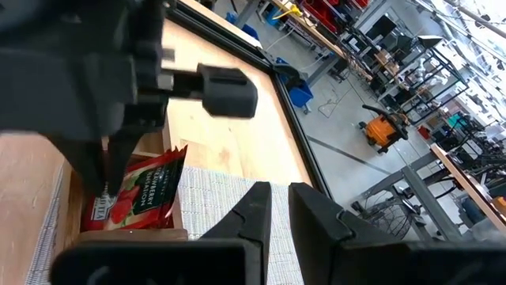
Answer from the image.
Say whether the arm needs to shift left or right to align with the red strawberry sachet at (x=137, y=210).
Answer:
left
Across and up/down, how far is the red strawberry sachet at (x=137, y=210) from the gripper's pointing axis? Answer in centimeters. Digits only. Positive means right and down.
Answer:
[-9.2, 5.0]
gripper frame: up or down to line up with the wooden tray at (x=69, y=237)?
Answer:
down
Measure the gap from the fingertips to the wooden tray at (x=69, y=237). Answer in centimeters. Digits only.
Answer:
13.5
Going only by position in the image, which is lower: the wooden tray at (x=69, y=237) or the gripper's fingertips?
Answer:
the wooden tray at (x=69, y=237)
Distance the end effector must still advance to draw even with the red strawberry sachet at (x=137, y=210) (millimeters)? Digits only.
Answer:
54
